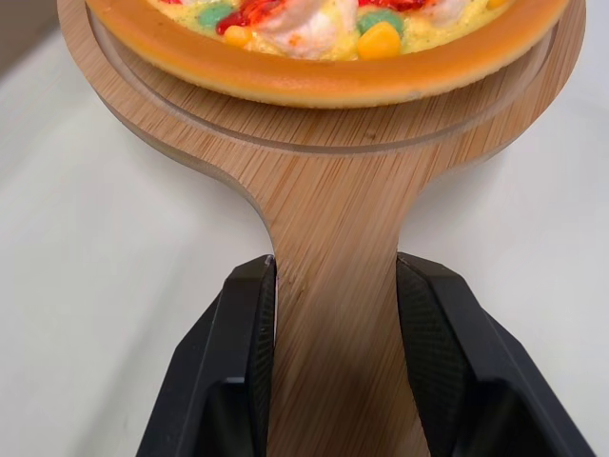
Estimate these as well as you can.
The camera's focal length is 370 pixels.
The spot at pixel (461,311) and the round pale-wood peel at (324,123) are 0.065 metres apart.
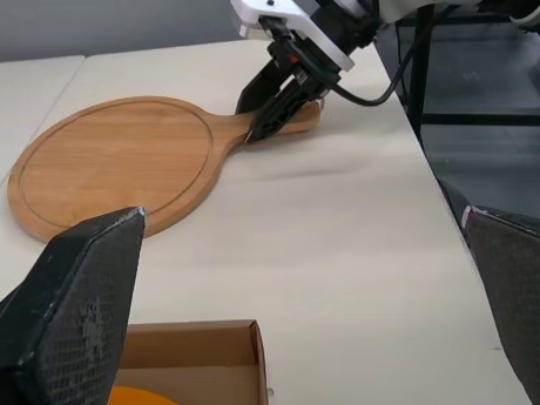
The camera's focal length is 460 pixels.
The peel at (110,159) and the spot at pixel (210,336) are 0.240 metres apart.
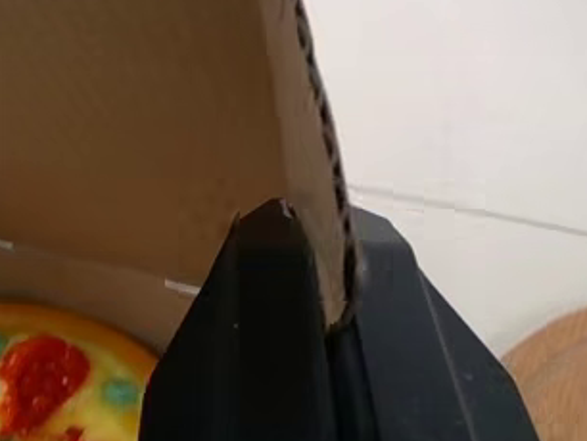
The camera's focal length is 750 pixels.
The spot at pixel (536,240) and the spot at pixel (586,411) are 0.078 metres apart.
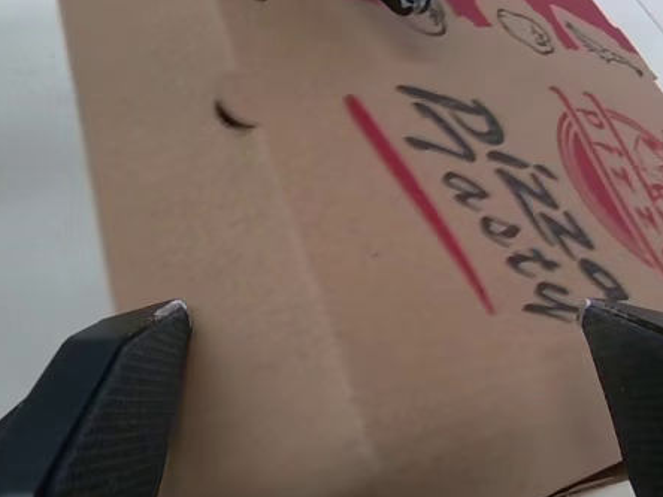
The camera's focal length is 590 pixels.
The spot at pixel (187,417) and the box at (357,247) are 0.042 metres apart.
